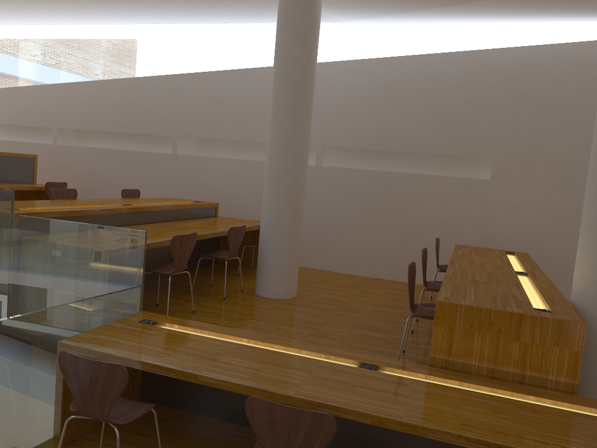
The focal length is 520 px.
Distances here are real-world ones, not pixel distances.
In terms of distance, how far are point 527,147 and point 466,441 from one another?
473cm

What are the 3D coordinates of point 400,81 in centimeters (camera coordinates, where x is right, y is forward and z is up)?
(128, 645, 177)

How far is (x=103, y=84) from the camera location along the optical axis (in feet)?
25.8

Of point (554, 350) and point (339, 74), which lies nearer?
point (554, 350)

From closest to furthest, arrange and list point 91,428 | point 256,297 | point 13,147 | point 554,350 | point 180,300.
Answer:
1. point 554,350
2. point 91,428
3. point 180,300
4. point 256,297
5. point 13,147

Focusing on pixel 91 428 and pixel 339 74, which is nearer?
pixel 91 428

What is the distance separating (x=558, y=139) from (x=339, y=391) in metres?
4.78

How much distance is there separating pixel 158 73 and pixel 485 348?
21.2ft

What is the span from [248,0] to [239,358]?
493 cm

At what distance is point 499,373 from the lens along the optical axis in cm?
281

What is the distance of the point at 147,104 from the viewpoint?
765 cm

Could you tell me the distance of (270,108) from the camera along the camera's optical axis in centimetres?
509

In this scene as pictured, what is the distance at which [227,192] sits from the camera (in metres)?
7.31

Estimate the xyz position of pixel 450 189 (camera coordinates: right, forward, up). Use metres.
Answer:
(1.87, 6.34, 0.43)

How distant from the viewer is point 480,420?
2.28m

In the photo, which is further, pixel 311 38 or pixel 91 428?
pixel 311 38

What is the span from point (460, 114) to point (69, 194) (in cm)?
465

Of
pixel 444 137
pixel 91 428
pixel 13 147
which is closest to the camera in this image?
pixel 91 428

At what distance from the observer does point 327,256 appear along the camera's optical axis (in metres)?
6.89

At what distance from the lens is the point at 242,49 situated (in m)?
7.23

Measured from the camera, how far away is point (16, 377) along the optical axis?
266cm

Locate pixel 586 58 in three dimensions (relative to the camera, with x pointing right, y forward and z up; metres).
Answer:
(3.22, 5.78, 1.85)

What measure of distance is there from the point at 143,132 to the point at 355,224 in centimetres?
348
